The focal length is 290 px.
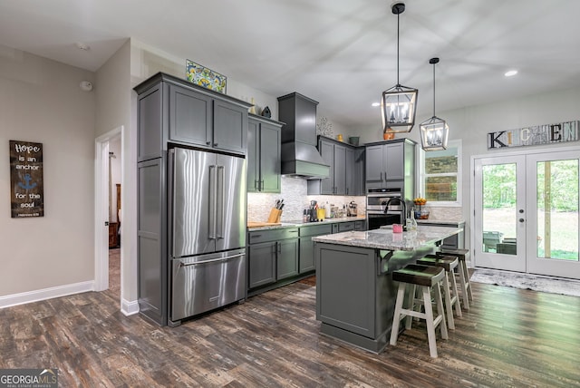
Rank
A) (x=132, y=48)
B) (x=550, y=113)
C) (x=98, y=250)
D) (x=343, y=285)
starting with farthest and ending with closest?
(x=550, y=113) → (x=98, y=250) → (x=132, y=48) → (x=343, y=285)

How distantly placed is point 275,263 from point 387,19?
3301 mm

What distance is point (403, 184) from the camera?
5.84 metres

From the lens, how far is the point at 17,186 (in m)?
3.62

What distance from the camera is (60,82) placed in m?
3.97

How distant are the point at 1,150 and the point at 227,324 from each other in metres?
3.40

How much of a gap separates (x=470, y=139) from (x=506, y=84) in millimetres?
1245

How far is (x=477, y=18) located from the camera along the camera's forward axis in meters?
2.93

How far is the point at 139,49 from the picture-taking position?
3.41 meters

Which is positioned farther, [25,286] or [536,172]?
[536,172]

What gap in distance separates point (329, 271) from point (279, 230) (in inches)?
65.4

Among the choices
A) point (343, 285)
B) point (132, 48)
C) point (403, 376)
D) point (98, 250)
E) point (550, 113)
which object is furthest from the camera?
point (550, 113)

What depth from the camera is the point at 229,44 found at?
3467 mm

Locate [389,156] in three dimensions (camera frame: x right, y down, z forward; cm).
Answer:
(205, -78, 609)

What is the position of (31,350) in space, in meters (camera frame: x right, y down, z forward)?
(-2.24, 1.35, 2.55)

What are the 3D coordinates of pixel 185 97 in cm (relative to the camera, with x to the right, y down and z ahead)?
(-115, -106, 323)

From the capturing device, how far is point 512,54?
3.68m

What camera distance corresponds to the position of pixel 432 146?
365 cm

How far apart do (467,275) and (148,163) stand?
4084mm

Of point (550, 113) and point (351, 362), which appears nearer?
point (351, 362)

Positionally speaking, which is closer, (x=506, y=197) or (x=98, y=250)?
(x=98, y=250)

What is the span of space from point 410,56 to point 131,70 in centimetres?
338

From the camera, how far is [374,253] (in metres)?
2.51
